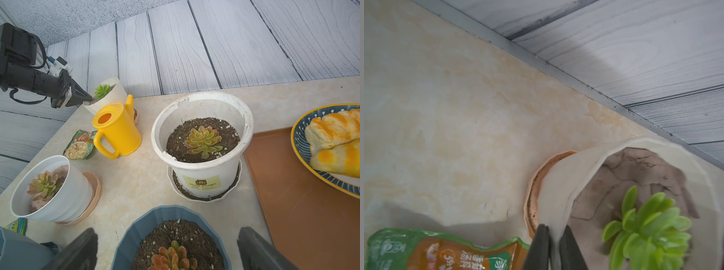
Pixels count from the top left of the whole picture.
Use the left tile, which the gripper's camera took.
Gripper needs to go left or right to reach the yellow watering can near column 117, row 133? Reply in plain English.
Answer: To reach the yellow watering can near column 117, row 133, the hand has to go left.
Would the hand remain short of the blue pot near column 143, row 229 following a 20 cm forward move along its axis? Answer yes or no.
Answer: no
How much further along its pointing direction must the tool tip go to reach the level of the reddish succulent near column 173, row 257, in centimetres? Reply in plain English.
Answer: The along-axis distance from the fingertips to the reddish succulent near column 173, row 257 works out to 4.2 cm.
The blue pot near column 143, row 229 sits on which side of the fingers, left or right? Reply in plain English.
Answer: Relative to the gripper, the blue pot near column 143, row 229 is on the left.
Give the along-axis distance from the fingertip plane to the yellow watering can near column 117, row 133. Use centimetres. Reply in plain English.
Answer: Measured along the approach axis, the fingertips are short of the yellow watering can near column 117, row 133 by 29.8 cm.
